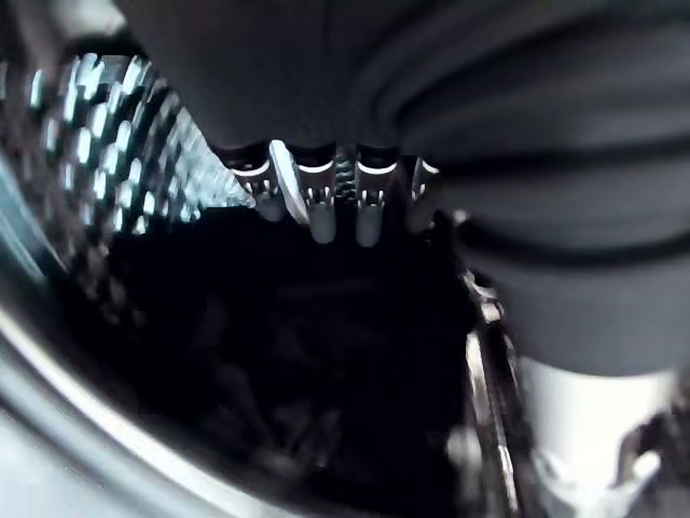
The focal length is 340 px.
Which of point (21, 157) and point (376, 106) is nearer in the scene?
point (376, 106)

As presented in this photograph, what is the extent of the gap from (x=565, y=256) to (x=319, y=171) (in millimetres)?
90

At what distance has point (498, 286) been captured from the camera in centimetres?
8.0

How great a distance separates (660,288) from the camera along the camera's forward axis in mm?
64

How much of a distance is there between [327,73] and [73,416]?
3.33 inches

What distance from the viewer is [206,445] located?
8.1cm

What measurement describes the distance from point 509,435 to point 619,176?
0.137 m

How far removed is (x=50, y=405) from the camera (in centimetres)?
6.6

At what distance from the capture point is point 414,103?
66 mm

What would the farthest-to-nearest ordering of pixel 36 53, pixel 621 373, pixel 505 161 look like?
pixel 36 53 → pixel 621 373 → pixel 505 161

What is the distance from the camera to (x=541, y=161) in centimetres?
5.8

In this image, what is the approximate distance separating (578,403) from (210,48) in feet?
0.387

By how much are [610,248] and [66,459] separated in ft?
0.375

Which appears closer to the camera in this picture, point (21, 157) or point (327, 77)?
point (327, 77)

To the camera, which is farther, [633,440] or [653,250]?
[633,440]

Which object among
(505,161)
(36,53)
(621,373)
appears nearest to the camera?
(505,161)

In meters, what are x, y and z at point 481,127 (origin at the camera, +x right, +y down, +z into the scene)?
(0.023, -0.027, 0.060)

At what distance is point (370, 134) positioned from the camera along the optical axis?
80 mm

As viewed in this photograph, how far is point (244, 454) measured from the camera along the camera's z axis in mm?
87

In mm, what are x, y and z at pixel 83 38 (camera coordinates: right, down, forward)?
(-100, -89, 124)

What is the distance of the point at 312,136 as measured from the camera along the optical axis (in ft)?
0.283

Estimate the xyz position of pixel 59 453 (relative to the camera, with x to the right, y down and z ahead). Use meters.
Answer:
(-0.059, 0.036, 0.068)
